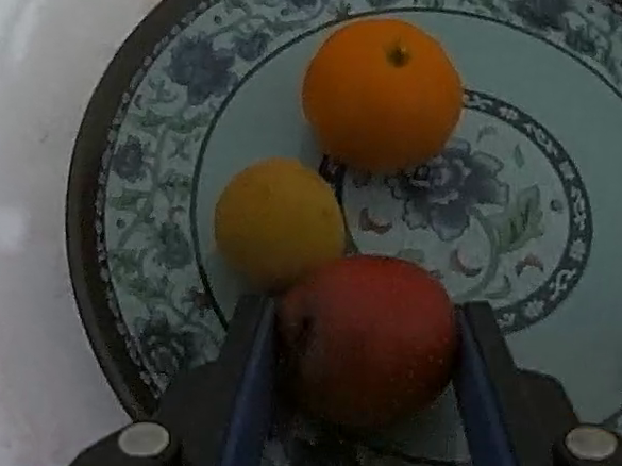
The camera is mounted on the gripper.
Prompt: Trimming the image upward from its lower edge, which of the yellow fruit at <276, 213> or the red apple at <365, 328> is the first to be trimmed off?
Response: the red apple

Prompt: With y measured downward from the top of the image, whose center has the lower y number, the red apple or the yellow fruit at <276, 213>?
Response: the yellow fruit

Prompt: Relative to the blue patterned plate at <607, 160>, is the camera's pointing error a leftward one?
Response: yes

